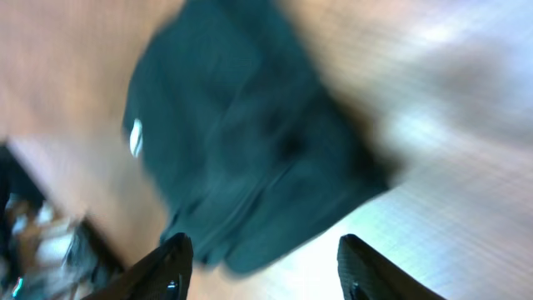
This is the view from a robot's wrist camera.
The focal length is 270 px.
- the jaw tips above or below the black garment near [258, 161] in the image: below
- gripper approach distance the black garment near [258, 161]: 88 millimeters
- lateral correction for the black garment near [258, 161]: left 4 millimeters
